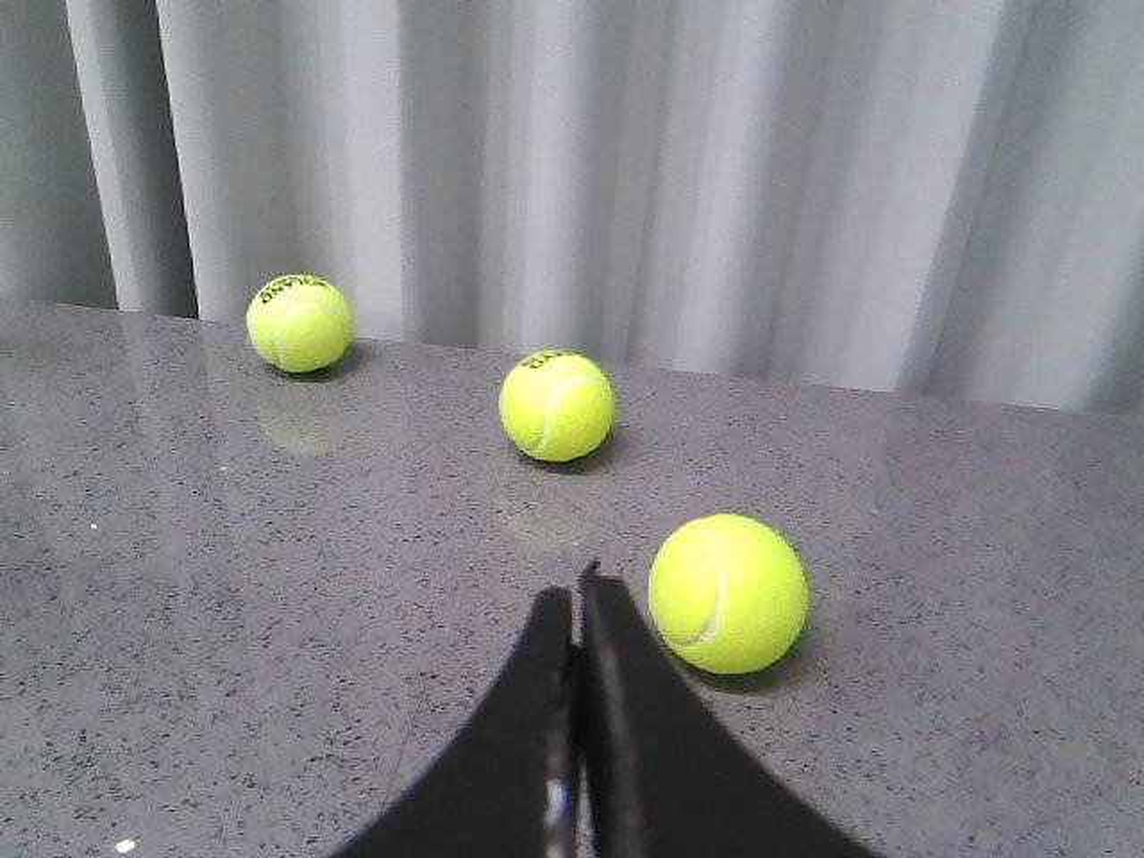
| the ball at x=728, y=594 real width | 2.6 inches |
| the ball at x=728, y=594 distance from lens | 13.9 inches |
